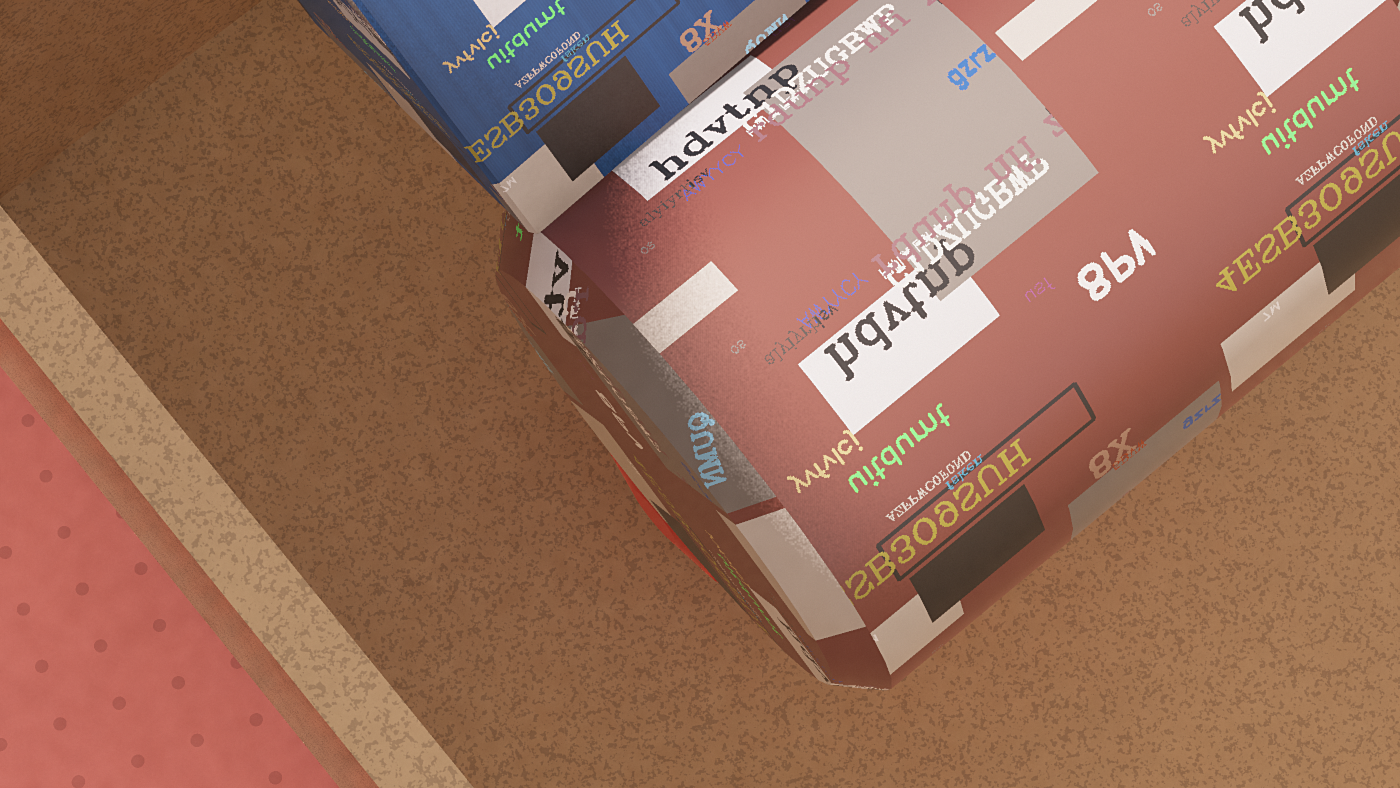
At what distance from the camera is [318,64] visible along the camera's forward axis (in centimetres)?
69.6

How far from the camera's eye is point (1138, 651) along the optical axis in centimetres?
66.9

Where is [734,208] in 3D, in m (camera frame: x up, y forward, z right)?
(0.025, 0.516, 0.005)

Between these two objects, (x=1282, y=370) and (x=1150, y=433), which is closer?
(x=1150, y=433)

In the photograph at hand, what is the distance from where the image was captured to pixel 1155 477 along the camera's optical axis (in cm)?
67.7

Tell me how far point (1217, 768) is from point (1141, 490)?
51 millimetres

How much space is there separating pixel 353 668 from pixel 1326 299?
150 millimetres

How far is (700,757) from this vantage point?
664 mm

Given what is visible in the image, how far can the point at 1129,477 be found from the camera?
0.542m

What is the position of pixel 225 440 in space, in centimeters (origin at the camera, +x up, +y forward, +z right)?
(-0.8, 67.8, -8.5)

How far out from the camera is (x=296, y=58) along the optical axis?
0.697 meters

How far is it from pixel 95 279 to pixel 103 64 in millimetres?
40

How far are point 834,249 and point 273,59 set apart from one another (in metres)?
0.213

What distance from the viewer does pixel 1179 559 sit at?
0.673 meters

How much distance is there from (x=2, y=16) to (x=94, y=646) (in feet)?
0.384

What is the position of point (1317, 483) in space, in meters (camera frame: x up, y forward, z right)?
(-0.016, 0.677, 0.110)

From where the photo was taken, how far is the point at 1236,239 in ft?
1.716

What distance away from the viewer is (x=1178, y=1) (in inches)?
20.40

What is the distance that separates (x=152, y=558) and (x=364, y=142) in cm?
8.5

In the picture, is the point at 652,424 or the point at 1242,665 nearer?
the point at 652,424
